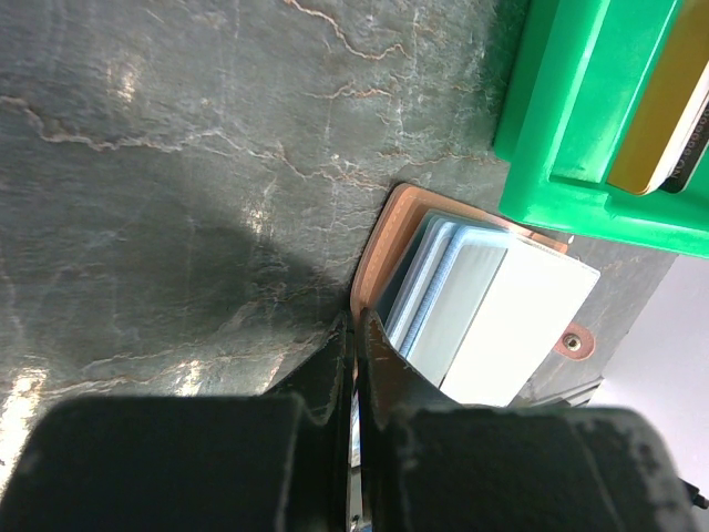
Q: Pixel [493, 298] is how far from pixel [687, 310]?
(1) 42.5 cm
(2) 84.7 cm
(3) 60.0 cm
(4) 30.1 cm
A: (3) 60.0 cm
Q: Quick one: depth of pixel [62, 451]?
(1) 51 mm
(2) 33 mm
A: (2) 33 mm
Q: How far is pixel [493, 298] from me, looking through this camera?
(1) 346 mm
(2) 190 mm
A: (2) 190 mm
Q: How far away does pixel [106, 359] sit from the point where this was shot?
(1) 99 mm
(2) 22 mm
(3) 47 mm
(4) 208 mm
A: (1) 99 mm
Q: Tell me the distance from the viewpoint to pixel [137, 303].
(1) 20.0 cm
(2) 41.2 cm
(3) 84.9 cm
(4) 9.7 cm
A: (4) 9.7 cm
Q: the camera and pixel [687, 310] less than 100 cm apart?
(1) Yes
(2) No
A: (1) Yes
